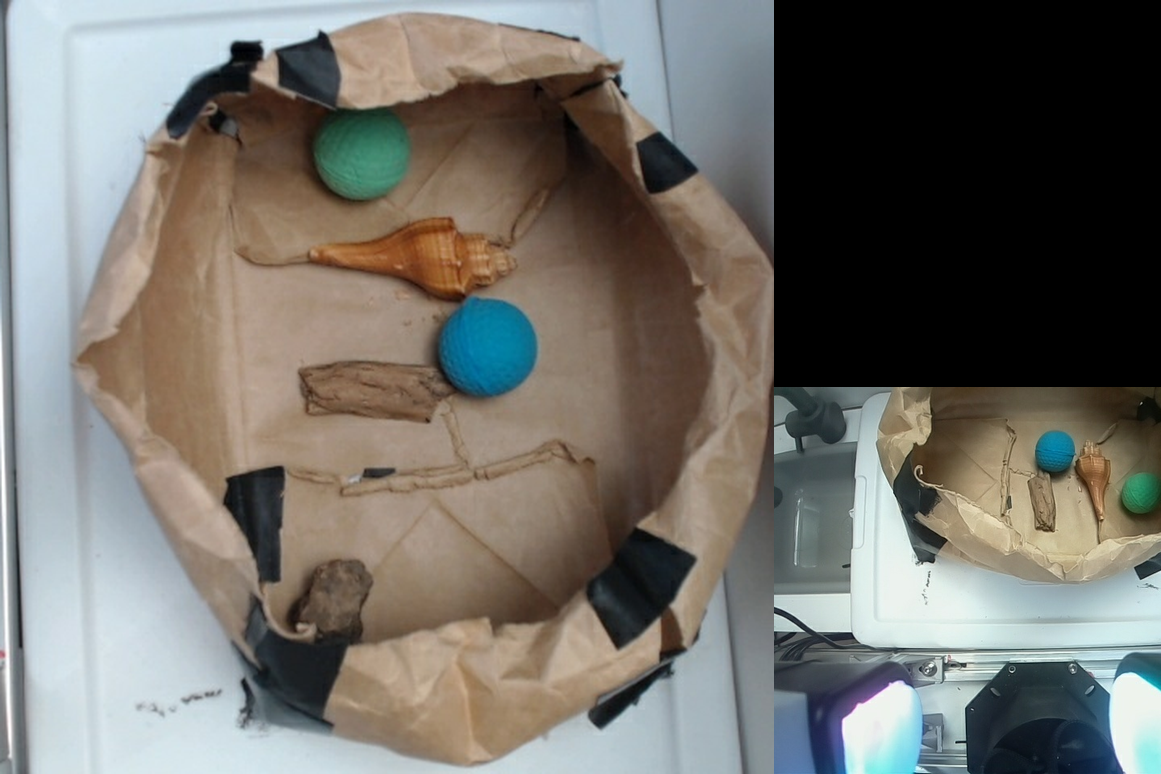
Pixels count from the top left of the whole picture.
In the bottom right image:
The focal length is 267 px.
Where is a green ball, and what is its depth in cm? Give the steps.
Position in the image: (1142, 493)
Endpoints: (1142, 472), (1142, 514)
Size in the image = 514 − 472 = 42 px
Real size ≈ 4.1 cm
Distance from the camera = focal length × real size ÷ size in the image = 267 × 4.1 ÷ 42 = 26.1 cm
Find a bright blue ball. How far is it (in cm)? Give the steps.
Position in the image: (1054, 450)
Endpoints: (1054, 430), (1054, 472)
Size in the image = 472 − 430 = 42 px
Real size ≈ 4.1 cm
Distance from the camera = focal length × real size ÷ size in the image = 267 × 4.1 ÷ 42 = 26.1 cm
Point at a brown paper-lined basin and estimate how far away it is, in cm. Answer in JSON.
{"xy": [995, 544], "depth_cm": 16.9}
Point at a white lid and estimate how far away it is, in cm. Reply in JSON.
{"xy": [1035, 605], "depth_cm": 28.6}
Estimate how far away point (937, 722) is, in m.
0.278
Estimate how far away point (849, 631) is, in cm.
29.3
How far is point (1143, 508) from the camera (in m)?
0.259
